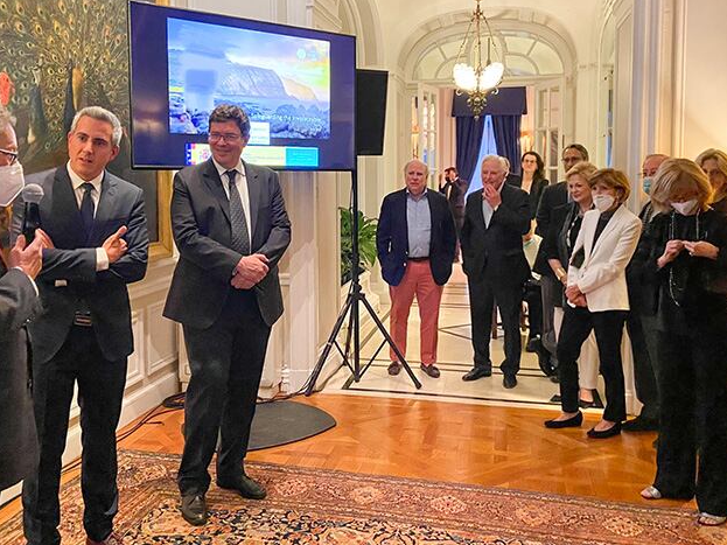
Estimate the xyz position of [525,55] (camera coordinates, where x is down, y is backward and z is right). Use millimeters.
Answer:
(-3056, -10475, 2279)

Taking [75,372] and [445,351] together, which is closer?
[75,372]

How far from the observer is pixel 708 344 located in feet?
9.48

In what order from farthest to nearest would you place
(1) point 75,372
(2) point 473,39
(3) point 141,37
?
1. (2) point 473,39
2. (3) point 141,37
3. (1) point 75,372

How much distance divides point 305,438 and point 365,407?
69 centimetres

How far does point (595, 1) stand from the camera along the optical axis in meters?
8.62

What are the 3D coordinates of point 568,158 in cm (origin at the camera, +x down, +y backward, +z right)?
(-73, -474, 130)

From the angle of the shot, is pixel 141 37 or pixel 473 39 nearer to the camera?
pixel 141 37

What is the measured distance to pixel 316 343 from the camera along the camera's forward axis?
16.2ft

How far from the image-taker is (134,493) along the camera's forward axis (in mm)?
3168

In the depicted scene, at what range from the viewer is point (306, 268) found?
15.7 feet

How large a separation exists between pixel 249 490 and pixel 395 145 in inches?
268

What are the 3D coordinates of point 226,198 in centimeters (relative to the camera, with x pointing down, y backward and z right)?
(-30, -300, -56)

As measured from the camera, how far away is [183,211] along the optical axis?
292 cm

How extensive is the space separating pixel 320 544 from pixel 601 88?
264 inches

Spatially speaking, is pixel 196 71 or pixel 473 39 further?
pixel 473 39

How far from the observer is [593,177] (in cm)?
392

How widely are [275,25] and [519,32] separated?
6471 millimetres

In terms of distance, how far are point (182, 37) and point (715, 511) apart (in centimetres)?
335

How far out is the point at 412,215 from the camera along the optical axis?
5.26 m

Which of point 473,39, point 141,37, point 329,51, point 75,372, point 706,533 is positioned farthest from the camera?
point 473,39

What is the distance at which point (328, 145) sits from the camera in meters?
4.56

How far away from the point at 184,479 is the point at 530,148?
903 cm
